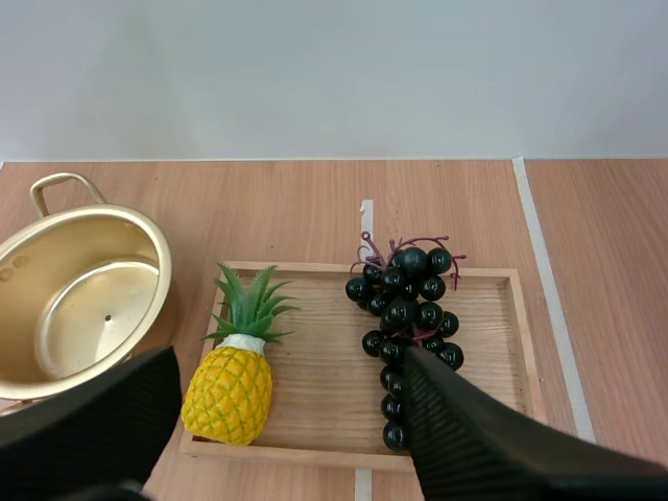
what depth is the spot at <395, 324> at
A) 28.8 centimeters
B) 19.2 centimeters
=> A
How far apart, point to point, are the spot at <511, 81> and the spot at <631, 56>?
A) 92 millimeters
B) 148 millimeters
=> A
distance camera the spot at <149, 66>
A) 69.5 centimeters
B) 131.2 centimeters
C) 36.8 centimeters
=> C
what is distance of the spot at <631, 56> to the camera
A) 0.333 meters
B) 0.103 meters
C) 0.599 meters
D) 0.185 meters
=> A
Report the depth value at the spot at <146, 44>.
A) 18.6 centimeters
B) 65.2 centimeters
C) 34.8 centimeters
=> C
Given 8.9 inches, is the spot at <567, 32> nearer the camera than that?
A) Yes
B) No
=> B
